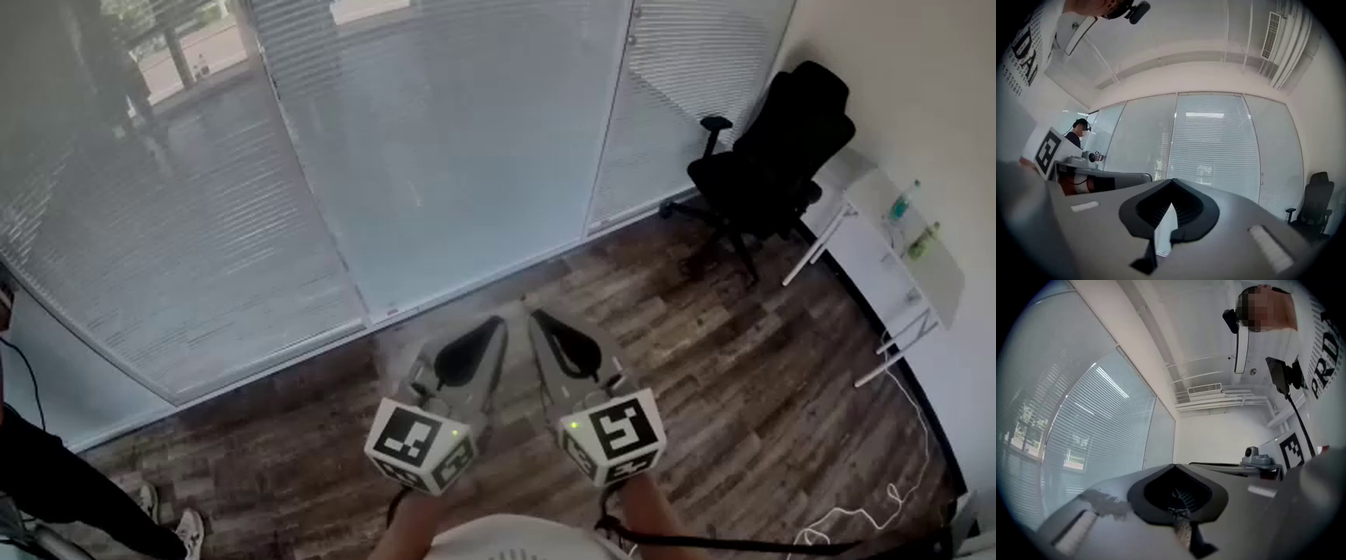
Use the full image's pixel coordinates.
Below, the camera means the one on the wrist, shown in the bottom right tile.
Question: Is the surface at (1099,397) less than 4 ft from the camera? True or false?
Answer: True

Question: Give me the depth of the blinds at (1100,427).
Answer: Around 1.8 ft

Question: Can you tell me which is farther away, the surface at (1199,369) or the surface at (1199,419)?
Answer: The surface at (1199,419)

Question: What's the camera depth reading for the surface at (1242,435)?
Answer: Around 6.9 ft

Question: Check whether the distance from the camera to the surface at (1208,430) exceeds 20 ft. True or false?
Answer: False

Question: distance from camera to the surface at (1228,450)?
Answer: Around 6.8 ft

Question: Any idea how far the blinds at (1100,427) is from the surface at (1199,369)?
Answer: Around 7.7 ft

